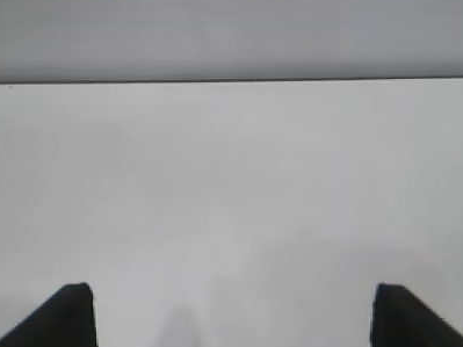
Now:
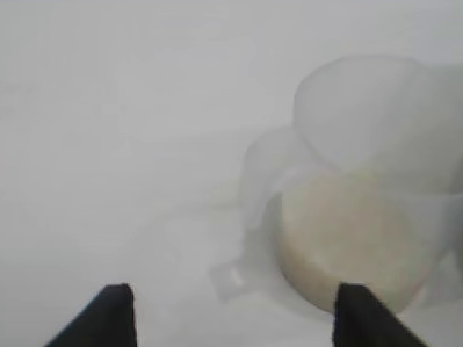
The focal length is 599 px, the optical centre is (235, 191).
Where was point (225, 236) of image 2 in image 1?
out of view
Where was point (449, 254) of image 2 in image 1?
out of view
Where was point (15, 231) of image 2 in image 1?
out of view
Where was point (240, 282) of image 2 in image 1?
out of view
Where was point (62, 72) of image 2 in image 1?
out of view
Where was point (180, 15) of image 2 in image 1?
[31, 255]
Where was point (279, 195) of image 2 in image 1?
out of view
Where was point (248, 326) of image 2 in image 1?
out of view
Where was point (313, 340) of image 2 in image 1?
out of view
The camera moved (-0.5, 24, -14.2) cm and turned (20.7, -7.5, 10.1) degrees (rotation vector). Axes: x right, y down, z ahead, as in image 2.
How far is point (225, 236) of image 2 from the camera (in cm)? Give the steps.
In image 1: out of view, so can't triangulate
Depth ≈ 26.2 cm
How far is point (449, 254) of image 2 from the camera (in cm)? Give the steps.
In image 1: out of view, so can't triangulate
Depth ≈ 26.4 cm
